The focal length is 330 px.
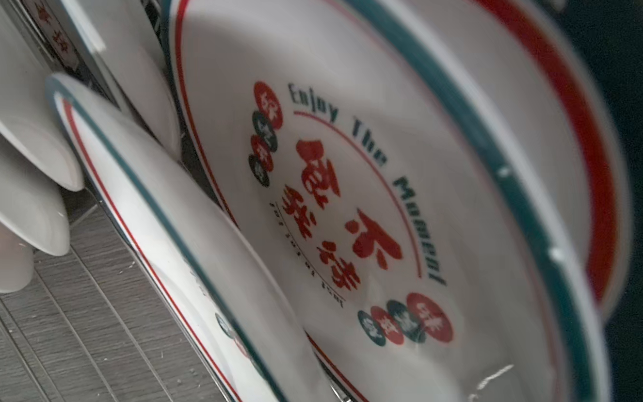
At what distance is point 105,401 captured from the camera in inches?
8.06

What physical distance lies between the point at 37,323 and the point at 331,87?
0.898 feet

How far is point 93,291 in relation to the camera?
0.215 meters

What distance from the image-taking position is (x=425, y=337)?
11.6 cm

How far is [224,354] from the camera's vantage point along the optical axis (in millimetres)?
184

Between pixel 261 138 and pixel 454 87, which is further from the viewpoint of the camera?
pixel 261 138

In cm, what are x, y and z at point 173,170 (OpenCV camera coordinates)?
(-3.1, -0.6, 6.6)

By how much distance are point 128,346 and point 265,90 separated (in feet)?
0.691

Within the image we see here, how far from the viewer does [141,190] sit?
0.198 ft

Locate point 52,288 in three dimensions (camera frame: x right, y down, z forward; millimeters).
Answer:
(-204, 61, 213)

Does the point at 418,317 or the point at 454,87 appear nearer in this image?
the point at 454,87

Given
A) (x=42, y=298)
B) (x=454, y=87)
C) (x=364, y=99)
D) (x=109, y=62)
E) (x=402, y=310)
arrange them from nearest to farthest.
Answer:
(x=454, y=87) < (x=364, y=99) < (x=109, y=62) < (x=402, y=310) < (x=42, y=298)

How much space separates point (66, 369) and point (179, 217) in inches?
9.65

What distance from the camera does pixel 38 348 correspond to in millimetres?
206

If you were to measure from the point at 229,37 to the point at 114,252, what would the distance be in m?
0.195

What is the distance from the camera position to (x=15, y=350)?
203 mm

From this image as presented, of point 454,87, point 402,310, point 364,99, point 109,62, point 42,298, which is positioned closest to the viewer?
point 454,87

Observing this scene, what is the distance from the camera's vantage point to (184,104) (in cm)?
14.5

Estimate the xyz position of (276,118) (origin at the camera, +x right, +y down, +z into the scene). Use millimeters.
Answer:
(-16, -25, 109)

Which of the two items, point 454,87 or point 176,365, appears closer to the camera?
point 454,87

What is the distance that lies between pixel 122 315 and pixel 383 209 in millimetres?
214

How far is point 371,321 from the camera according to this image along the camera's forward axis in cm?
13.9

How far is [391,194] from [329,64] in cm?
3.6
